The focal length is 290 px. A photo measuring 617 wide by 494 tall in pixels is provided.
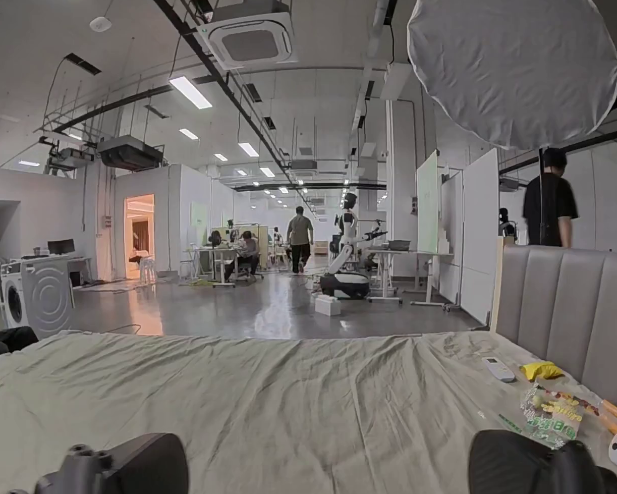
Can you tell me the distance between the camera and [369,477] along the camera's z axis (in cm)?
31.4

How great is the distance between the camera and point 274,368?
2.365 feet

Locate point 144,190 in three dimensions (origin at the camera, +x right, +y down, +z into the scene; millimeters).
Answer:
(-4152, -1592, 6571)

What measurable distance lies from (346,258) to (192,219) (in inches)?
179.91

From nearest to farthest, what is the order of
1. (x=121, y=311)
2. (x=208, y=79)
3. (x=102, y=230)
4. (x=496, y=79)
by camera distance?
(x=496, y=79), (x=121, y=311), (x=208, y=79), (x=102, y=230)

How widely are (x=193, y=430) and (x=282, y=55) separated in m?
3.948

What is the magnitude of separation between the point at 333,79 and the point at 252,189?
334.8 centimetres

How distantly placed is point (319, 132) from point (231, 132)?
2294 mm

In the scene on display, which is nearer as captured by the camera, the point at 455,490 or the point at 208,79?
the point at 455,490

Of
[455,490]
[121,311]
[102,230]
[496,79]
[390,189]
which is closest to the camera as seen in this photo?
[455,490]

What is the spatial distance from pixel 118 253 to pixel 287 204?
4.542 meters

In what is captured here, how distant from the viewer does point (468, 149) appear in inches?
226.72

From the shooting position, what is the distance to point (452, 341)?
0.870 m

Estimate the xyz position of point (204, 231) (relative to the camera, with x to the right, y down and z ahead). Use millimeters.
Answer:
(-2698, -460, 7218)

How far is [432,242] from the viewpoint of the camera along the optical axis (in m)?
3.718

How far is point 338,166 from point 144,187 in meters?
5.005

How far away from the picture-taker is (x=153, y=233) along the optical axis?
6601 mm

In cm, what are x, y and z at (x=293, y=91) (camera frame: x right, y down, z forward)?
(-39.5, -367.1, 617.7)

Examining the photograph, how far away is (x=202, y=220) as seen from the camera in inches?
282.73

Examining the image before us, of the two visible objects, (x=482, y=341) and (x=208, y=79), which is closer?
(x=482, y=341)

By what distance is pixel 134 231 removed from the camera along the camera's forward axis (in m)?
6.658

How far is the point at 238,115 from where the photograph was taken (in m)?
6.574

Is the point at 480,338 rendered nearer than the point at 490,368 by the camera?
No
